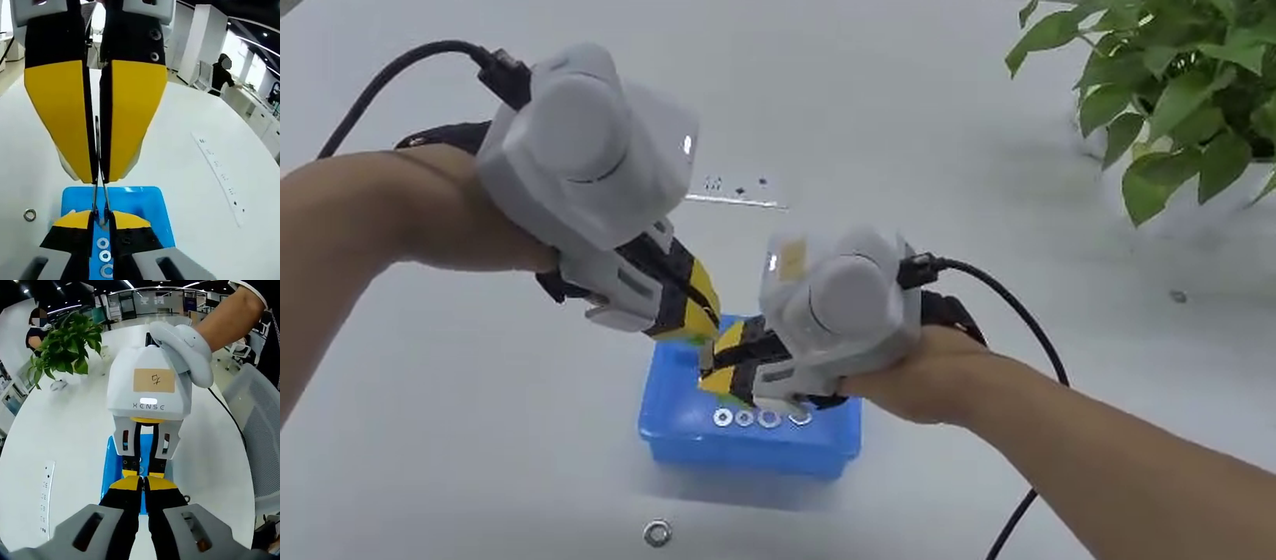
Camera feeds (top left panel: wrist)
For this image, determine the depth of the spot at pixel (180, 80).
Around 405.1 cm.
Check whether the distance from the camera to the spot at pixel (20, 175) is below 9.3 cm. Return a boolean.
False
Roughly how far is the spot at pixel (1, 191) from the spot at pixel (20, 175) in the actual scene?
Around 4.5 cm.
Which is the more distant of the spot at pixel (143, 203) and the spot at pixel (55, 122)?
The spot at pixel (143, 203).
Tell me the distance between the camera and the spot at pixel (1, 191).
Around 15.2 cm.
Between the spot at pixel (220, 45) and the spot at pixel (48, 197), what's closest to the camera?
The spot at pixel (48, 197).
